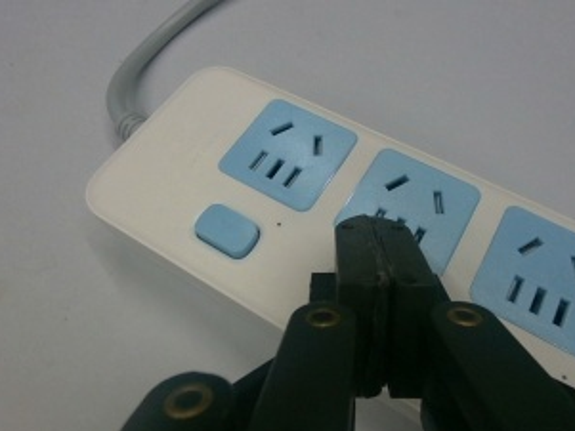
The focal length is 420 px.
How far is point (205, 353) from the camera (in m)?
0.133
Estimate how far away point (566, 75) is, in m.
0.187
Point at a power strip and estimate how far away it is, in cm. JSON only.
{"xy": [371, 197], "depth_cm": 12.5}
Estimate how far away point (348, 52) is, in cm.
19.5
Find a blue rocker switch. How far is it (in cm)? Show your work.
Position in the image: (226, 231)
Edges: (216, 249), (237, 213)
Size in the image = √((237 − 216)² + (249 − 213)²) = 42 px
Physical size ≈ 1.2 cm
Depth = focal length × physical size / size in the image = 420 × 1.2 / 42 = 12.0 cm
